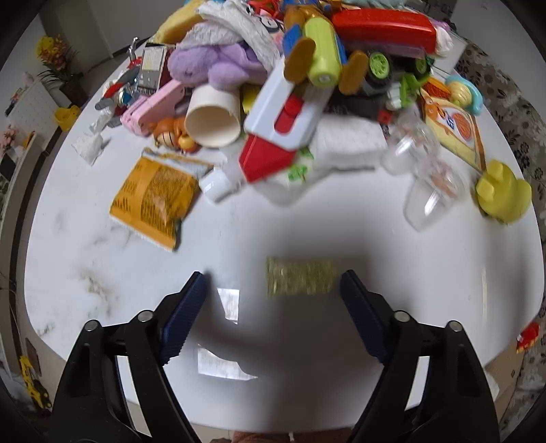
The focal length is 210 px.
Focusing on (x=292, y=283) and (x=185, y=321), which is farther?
(x=292, y=283)

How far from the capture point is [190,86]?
11.9 cm

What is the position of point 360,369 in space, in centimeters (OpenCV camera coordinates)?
(5.3, 9.2, 9.9)

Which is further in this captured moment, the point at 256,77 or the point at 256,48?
the point at 256,77

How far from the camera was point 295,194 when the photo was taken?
13.8cm

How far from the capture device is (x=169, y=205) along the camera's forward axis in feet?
0.392

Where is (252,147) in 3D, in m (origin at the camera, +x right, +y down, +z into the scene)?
(-0.013, -0.042, 0.114)

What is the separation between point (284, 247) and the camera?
4.97 inches

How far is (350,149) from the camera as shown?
0.390 ft

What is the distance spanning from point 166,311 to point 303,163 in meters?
0.112

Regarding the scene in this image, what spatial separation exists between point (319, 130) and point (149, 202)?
4.59 inches

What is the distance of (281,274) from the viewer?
121 mm

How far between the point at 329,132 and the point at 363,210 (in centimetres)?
5.7

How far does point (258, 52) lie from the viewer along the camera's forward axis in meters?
0.096

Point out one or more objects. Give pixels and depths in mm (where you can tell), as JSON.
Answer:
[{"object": "paper cup", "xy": [213, 118], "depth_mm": 124}, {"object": "orange snack packet", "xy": [155, 201], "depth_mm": 118}, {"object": "small yellow-green wrapper", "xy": [300, 276], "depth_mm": 120}, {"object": "clear plastic cup", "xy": [430, 194]}, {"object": "yellow duck toy", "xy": [502, 193]}]

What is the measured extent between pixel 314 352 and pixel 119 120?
28.1 cm

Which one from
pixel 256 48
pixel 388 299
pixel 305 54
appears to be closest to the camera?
pixel 305 54

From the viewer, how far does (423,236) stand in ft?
0.421
